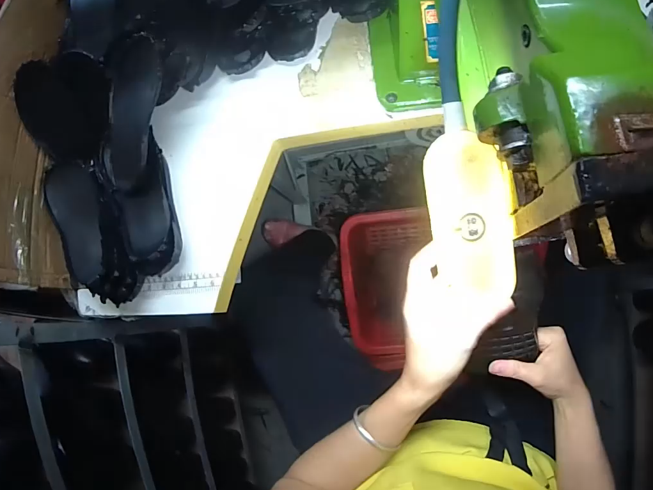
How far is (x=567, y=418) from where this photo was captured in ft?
1.175

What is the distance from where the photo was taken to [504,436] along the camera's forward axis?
418 millimetres

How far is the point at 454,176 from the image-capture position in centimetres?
14.6

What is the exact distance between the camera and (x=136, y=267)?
1.491ft

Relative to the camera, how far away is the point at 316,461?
1.227 feet

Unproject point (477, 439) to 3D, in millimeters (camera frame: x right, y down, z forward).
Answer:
(169, 240, 408)

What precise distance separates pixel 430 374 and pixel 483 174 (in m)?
0.213

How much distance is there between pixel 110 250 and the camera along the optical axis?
0.443m

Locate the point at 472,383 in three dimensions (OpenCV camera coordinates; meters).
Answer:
(0.229, 0.234, 0.588)

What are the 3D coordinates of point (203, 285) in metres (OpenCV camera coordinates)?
(-0.156, 0.053, 0.480)

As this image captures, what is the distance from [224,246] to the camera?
478 mm

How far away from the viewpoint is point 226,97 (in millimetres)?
505

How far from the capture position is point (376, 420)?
348 mm
